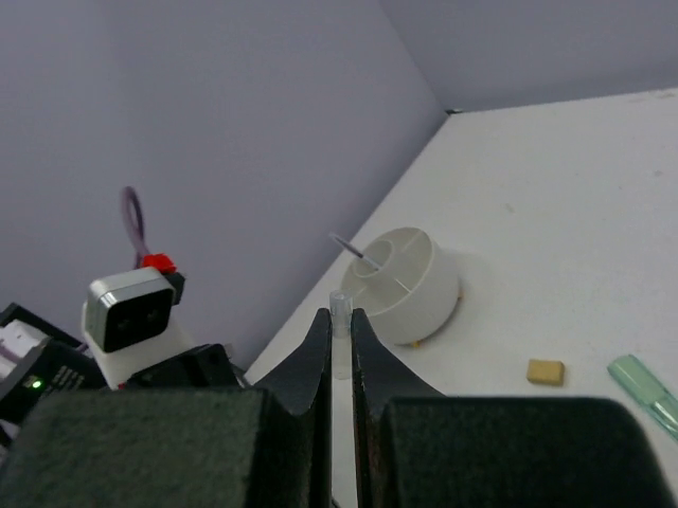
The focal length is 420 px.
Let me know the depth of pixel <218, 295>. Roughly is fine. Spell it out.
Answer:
Seven hundred seventy-seven millimetres
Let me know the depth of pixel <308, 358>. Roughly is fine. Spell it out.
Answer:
Ninety-seven millimetres
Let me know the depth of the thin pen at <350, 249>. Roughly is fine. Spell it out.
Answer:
Five hundred sixty-three millimetres
